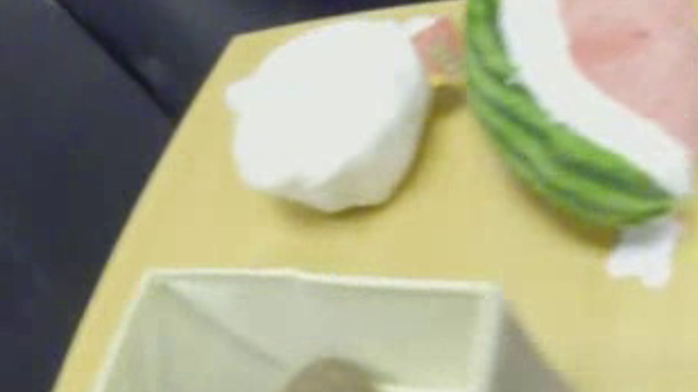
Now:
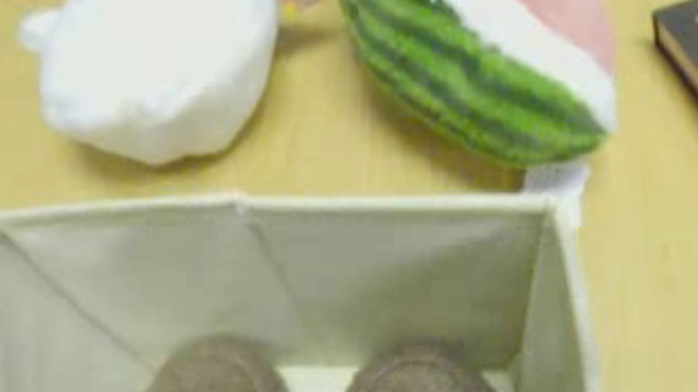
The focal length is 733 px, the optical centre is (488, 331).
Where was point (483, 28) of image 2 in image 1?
[554, 107]
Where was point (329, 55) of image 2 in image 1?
[469, 117]
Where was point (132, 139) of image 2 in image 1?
[302, 194]
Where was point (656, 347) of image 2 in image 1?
out of view
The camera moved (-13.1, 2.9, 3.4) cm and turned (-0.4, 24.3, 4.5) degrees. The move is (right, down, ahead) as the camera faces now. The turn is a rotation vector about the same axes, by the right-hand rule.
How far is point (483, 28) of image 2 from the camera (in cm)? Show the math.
Same point in image 1: (554, 107)
Lens distortion: too large to triangulate
Depth ≈ 32.3 cm
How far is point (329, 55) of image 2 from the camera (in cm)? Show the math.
Same point in image 1: (469, 117)
Lens distortion: too large to triangulate
Depth ≈ 46.1 cm
